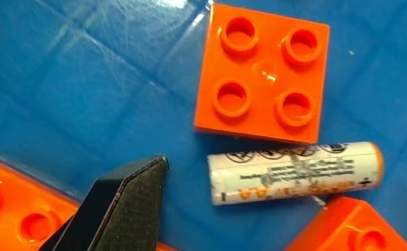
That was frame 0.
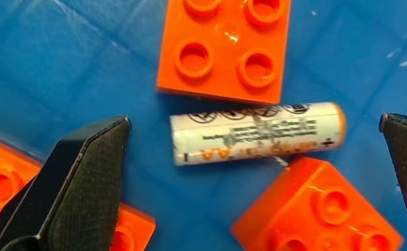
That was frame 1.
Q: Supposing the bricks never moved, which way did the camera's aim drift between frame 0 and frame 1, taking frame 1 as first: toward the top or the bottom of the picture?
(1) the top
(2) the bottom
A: 1
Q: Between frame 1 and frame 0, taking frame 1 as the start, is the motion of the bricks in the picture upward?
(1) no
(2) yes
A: 1
